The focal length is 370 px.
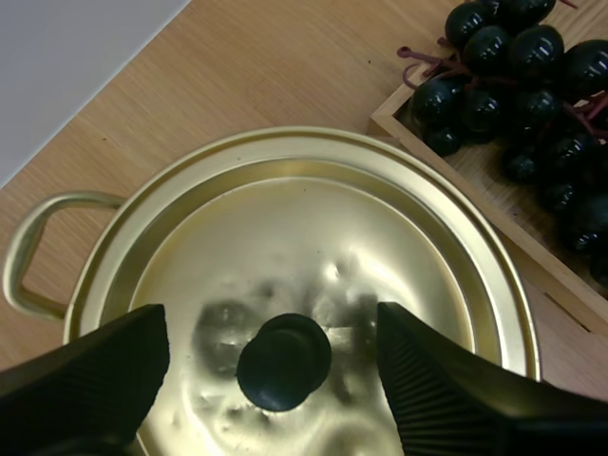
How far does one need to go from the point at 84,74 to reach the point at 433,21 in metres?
0.227

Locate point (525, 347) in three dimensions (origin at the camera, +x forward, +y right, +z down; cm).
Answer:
(12.7, 7.5, 4.3)

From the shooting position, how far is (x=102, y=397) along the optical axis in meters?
0.081

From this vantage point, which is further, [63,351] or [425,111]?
[425,111]

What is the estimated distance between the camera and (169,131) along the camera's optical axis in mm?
232

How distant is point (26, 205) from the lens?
233 millimetres

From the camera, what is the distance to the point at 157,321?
0.110m

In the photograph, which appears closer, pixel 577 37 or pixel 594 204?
pixel 594 204

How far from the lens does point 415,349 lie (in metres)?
0.083

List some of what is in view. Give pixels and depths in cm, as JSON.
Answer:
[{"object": "black lid knob", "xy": [284, 363], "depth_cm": 10.7}]

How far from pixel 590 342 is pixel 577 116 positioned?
0.386ft

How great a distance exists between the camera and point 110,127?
23.6cm

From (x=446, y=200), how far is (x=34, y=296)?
15.9cm

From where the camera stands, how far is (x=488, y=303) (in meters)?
0.131

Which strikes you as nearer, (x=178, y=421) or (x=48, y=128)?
(x=178, y=421)

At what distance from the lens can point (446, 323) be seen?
0.133 meters

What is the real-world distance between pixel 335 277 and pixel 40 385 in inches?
3.63

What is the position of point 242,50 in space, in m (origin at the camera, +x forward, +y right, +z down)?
(0.235, -0.042, -0.110)
